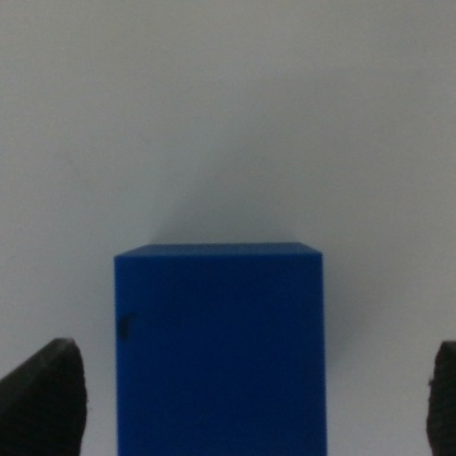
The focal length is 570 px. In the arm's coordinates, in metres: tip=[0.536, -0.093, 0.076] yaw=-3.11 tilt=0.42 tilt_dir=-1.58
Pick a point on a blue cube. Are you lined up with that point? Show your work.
Blue cube: pixel (221, 302)
Where the gripper would land: (251, 372)
Gap right in the picture ≈ -0.007 m
Gap up in the picture ≈ 0.016 m
Picture right, in the arm's axes = (cos(yaw), sin(yaw)) = (cos(-3.11), sin(-3.11)) = (-1.000, -0.032)
Picture up, in the arm's axes = (-sin(yaw), cos(yaw)) = (0.032, -1.000)
Move = gap right × picture right + gap up × picture up = -0.007 × (-1.000, -0.032) + 0.016 × (0.032, -1.000) = (0.008, -0.016) m
Goal = tip + move = (0.536, -0.093) + (0.008, -0.016) = (0.544, -0.109) m
Distance to move = √(0.008² + (-0.016)²) = 0.018 m
Lined up (within 0.02 m)? 0.018 < 0.02, so yes
